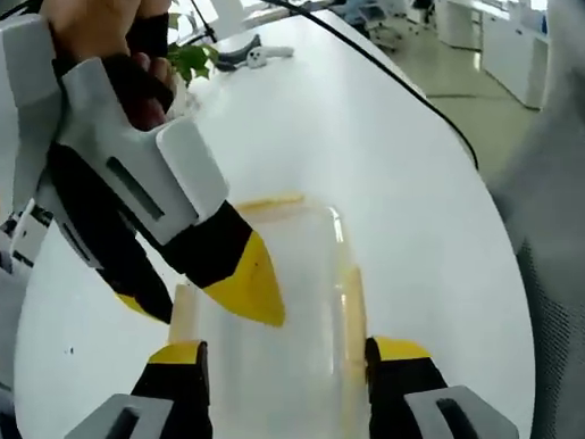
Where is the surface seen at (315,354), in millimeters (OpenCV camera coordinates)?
(18, 104, 166)

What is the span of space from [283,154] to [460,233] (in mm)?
231

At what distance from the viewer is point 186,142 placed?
6.3cm

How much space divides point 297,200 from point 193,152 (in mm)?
191

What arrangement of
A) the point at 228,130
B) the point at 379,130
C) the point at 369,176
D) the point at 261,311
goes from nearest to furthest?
1. the point at 261,311
2. the point at 369,176
3. the point at 379,130
4. the point at 228,130

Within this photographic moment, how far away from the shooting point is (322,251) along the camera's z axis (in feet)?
0.71

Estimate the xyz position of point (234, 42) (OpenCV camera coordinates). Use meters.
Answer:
(-0.300, -0.948, 1.004)

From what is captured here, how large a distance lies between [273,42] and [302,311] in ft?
3.11

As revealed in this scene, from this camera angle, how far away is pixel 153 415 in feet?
0.13

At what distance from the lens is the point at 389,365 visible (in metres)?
0.07

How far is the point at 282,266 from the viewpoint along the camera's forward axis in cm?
21.8

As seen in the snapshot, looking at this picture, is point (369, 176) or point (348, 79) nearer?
point (369, 176)

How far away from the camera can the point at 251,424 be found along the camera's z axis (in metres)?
0.14

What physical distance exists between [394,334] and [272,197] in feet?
0.61

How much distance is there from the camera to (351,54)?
1.572ft

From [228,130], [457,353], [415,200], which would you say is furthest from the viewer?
[228,130]

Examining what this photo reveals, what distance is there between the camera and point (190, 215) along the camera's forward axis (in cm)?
6.8

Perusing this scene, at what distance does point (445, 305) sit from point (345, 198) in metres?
0.14

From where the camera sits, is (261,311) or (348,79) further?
(348,79)

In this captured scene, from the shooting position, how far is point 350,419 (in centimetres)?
12.8

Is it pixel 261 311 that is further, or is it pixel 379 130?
pixel 379 130

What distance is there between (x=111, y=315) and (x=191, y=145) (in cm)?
31.7

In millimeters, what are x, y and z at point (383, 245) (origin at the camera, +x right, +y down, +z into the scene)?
(80, 22, 202)
